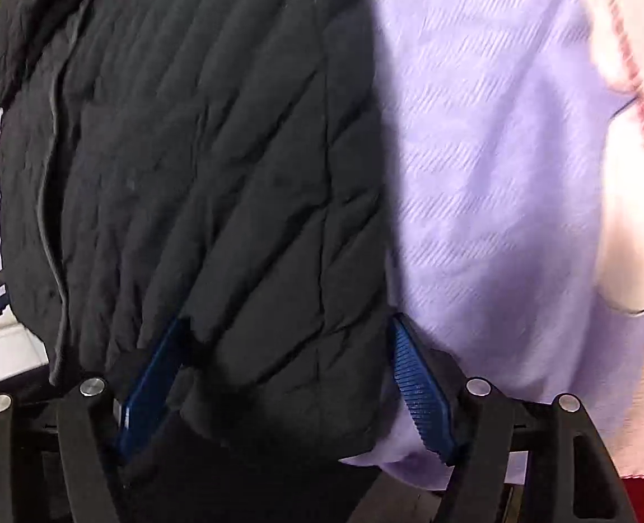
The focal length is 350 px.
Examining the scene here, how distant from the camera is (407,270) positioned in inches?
4.25

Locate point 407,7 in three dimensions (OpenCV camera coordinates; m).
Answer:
(0.030, -0.080, 0.086)

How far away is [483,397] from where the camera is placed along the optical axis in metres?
0.07

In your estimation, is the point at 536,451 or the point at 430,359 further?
the point at 430,359

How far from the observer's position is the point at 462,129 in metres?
0.09

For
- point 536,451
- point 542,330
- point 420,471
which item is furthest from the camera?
point 420,471

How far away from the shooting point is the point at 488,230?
9.4 centimetres

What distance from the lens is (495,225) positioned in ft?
0.30

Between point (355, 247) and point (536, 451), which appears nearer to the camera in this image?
point (536, 451)

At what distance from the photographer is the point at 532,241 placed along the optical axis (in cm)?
8.8

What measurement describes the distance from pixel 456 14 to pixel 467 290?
0.09 m

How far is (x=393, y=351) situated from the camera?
0.367 feet

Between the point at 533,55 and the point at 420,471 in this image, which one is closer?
the point at 533,55

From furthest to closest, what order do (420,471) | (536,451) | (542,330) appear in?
1. (420,471)
2. (542,330)
3. (536,451)

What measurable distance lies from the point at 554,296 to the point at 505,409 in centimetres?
3.9

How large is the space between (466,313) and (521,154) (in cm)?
5.1

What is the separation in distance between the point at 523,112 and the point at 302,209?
0.248 ft

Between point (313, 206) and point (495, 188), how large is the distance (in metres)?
0.06

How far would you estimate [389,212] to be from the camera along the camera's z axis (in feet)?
0.35

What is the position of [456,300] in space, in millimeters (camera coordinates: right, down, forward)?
(43, 13, 103)

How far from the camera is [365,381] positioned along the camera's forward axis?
0.371 ft

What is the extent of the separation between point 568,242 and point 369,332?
0.07 metres

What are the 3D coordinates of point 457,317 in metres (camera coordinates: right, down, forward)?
(0.043, 0.018, 0.103)
